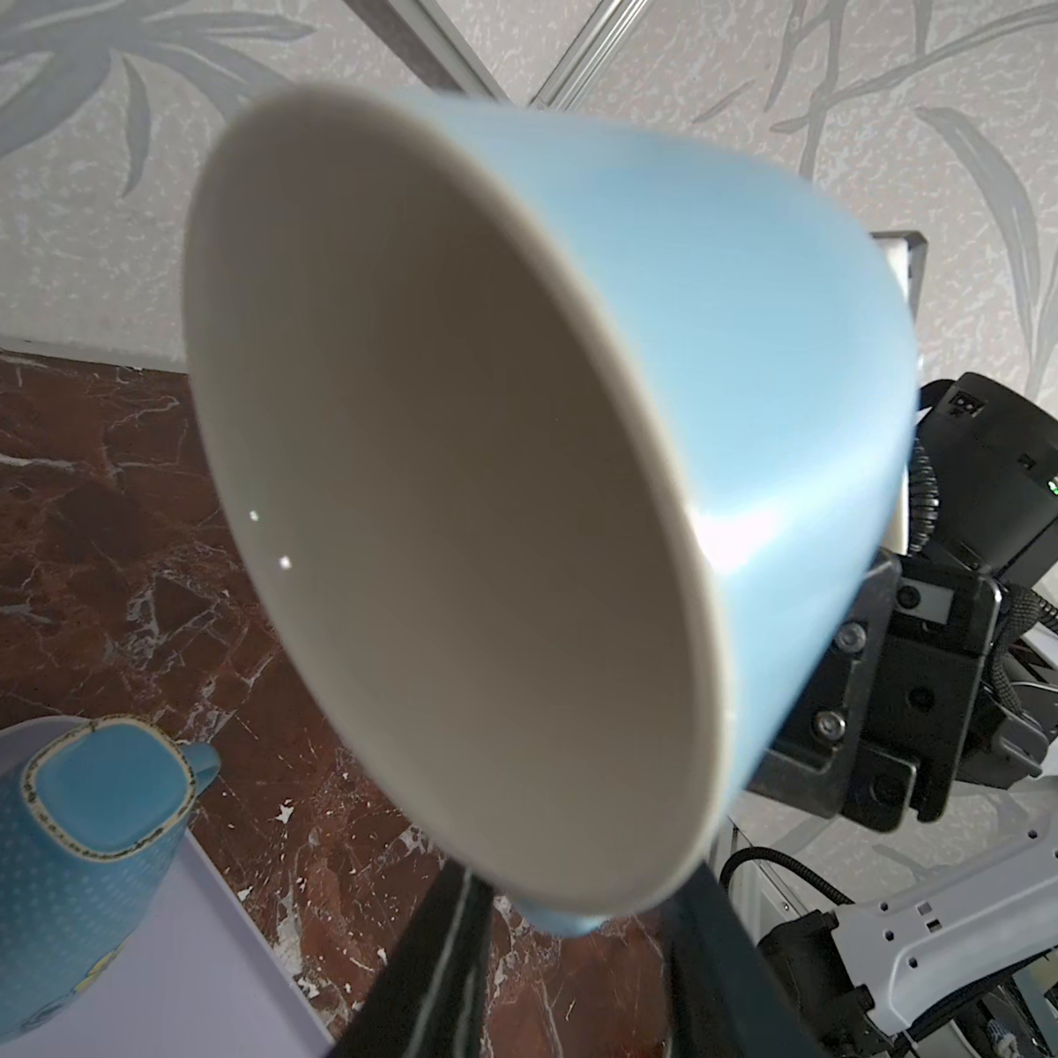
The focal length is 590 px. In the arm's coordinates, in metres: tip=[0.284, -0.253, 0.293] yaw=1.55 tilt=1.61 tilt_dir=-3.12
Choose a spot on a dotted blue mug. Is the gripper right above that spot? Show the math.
Dotted blue mug: at (25, 880)
Going straight down, the gripper lands: below the image
Gap right in the image ≈ -0.074 m
Gap up in the image ≈ 0.073 m
Image right, in the arm's axes = (cos(yaw), sin(yaw)) = (cos(1.55), sin(1.55)) = (0.021, 1.000)
Image up, in the arm's axes = (-sin(yaw), cos(yaw)) = (-1.000, 0.021)
Move = gap right × image right + gap up × image up = -0.074 × (0.021, 1.000) + 0.073 × (-1.000, 0.021) = (-0.075, -0.072) m
New position = tip + move = (0.284, -0.253) + (-0.075, -0.072) = (0.209, -0.325) m
Distance to move = √((-0.075)² + (-0.072)²) = 0.104 m
Lined up (within 0.02 m)? 0.104 ≥ 0.02, so no
